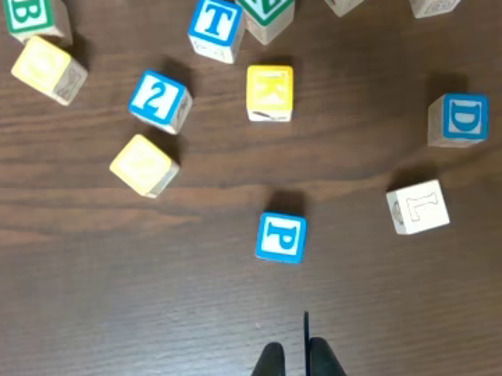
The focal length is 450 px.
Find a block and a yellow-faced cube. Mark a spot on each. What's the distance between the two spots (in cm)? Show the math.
Block: pixel (46, 68), depth ≈ 29.5 cm
Yellow-faced cube: pixel (269, 78), depth ≈ 30.0 cm
Difference across the image ≈ 14.6 cm
Depth difference = 30.0 - 29.5 = 0.5 cm
Straight-line distance = √(difference across the image² + depth difference²) = √(14.6² + 0.5²) = 14.6 cm
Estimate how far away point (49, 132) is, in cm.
32.4
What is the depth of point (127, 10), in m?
0.330
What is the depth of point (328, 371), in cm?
7.8
